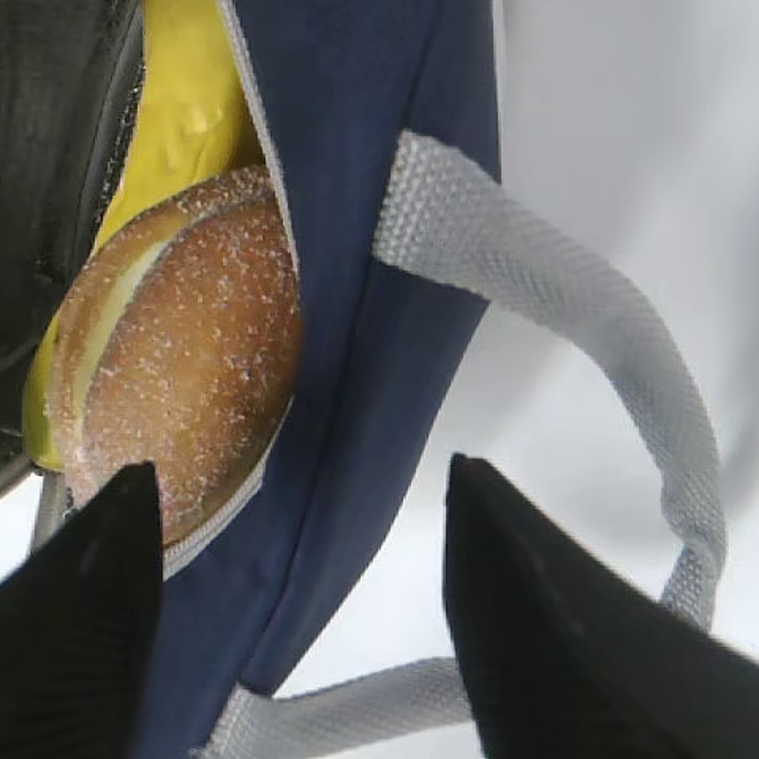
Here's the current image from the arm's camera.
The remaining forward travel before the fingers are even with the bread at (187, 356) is 0.052m.
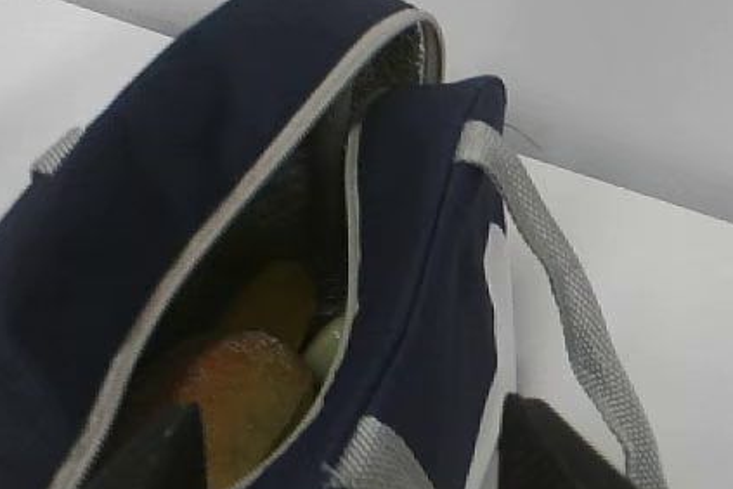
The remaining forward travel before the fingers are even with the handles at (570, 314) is 0.150m.
